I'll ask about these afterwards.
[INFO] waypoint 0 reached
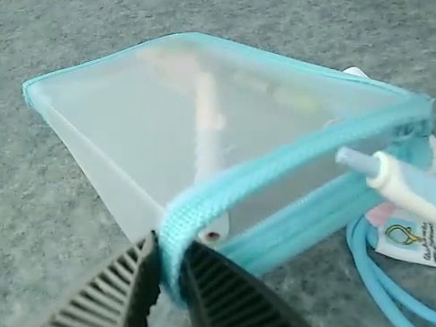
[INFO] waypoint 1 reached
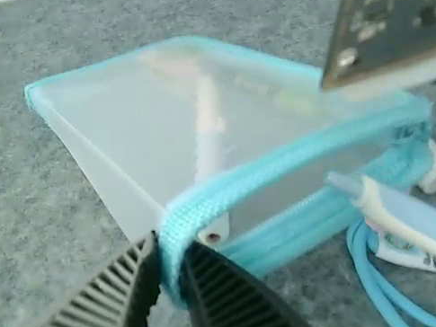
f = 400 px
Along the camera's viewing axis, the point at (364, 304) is 170 mm out.
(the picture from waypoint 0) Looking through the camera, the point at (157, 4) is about 301 mm away.
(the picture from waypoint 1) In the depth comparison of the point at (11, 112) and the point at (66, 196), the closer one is the point at (66, 196).
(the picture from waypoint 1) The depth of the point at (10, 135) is 256 mm.
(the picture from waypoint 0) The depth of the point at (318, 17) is 261 mm.
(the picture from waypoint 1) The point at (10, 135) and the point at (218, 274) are 206 mm apart.
